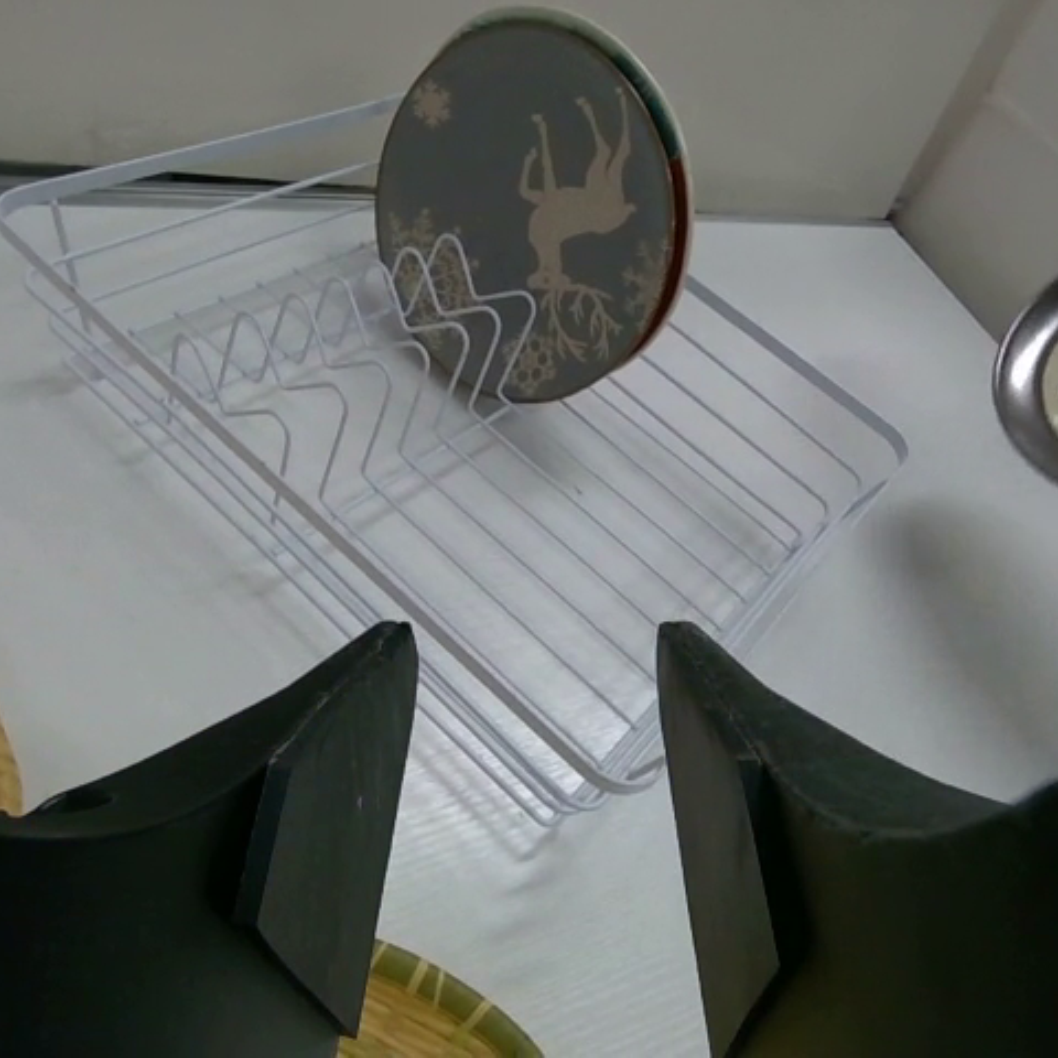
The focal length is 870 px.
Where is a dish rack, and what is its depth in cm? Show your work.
Location: (239, 325)
Endpoints: (127, 162), (746, 648)
Size in the image = √((746 − 127)² + (648 − 162)²) = 787 px
True size ≈ 49.5 cm
Depth = focal length × true size ÷ size in the image = 870 × 49.5 ÷ 787 = 54.7 cm
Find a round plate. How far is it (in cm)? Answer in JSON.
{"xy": [527, 153], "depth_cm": 49.5}
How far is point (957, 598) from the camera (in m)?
0.604
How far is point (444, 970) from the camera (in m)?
0.334
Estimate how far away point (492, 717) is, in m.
0.443
